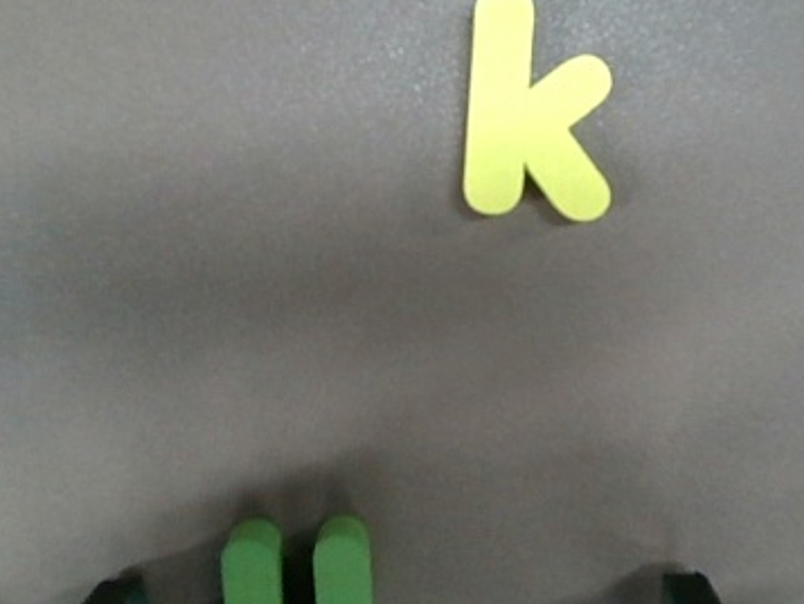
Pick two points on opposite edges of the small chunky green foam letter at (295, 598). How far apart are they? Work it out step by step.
Actual size ≈ 2.3 cm
Endpoints: (223, 602), (369, 595)
Apparent size = √((369 − 223)² + (602 − 595)²) = 146 px
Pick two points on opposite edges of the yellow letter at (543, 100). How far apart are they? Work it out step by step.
Actual size ≈ 1.9 cm
Endpoints: (468, 96), (597, 104)
Apparent size = √((597 − 468)² + (104 − 96)²) = 129 px
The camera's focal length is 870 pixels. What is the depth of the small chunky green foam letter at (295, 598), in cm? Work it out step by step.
Depth = focal length × actual size ÷ apparent size = 870 × 2.3 ÷ 146 = 13.7 cm
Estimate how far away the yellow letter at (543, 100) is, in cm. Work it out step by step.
Depth = focal length × actual size ÷ apparent size = 870 × 1.9 ÷ 129 = 12.8 cm
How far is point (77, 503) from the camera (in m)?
0.14
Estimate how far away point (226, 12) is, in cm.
13.1
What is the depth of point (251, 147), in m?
0.13
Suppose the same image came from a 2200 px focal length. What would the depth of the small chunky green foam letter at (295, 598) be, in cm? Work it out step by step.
Depth = focal length × actual size ÷ apparent size = 2200 × 2.3 ÷ 146 = 34.7 cm
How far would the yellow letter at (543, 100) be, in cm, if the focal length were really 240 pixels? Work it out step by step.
Depth = focal length × actual size ÷ apparent size = 240 × 1.9 ÷ 129 = 3.5 cm
